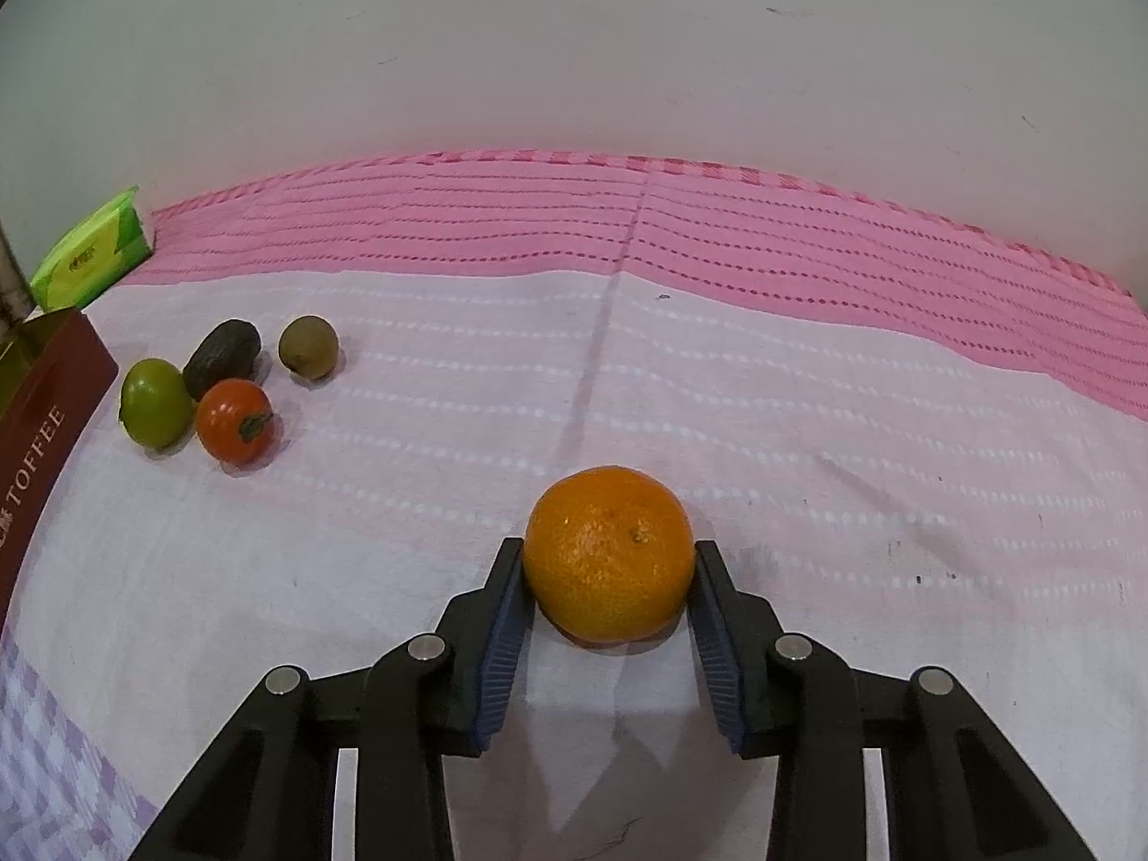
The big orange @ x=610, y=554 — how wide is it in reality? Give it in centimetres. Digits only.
3.7
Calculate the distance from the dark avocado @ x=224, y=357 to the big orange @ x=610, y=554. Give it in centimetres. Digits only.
16.6
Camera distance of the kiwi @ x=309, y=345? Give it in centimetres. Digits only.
15.9
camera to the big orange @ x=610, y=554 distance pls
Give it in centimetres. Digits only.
9.6
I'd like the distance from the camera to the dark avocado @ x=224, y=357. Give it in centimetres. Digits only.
14.8
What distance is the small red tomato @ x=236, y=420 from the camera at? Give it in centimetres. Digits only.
13.2
